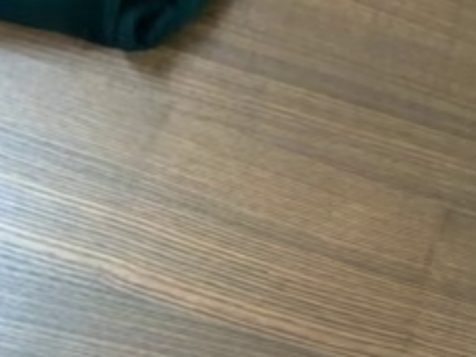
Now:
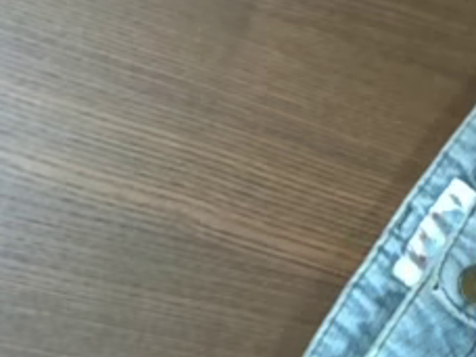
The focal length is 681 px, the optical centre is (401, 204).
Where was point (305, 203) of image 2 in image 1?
[208, 262]
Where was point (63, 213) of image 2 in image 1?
[1, 267]
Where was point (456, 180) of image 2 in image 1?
moved
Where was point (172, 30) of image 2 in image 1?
[104, 123]
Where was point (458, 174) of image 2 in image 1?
moved
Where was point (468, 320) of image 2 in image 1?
moved
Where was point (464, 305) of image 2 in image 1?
moved
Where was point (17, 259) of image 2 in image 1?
out of view
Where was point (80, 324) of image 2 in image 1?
out of view
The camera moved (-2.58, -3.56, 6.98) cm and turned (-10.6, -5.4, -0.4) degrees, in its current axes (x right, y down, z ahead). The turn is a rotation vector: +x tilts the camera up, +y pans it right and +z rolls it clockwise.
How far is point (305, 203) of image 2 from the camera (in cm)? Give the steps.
Match in image 1: (208, 262)
Lens distortion: small
With the camera's turn undone = (208, 262) rotated by (10.6, 5.4, 0.4) degrees = (276, 135)
Shift in y = 135 - 203 = -68 px
Pixels from centre = 135 - 204 = -69 px
Depth = (focal length * move down - pixels from centre * move ahead) / shift = (681 * (-3.56) - (-69) * 6.98) / (-68) = (-2424.36 - (-481.62)) / (-68) = -1942.74 / (-68) = 28.6 cm
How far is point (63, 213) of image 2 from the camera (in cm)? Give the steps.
Match in image 1: (1, 267)
Lens distortion: small
With the camera's turn undone = (1, 267) rotated by (10.6, 5.4, 0.4) degrees = (83, 138)
Shift in y = 138 - 213 = -75 px
Pixels from centre = 138 - 204 = -66 px
Depth = (focal length * move down - pixels from centre * move ahead) / shift = (681 * (-3.56) - (-66) * 6.98) / (-75) = (-2424.36 - (-460.68)) / (-75) = -1963.68 / (-75) = 26.2 cm
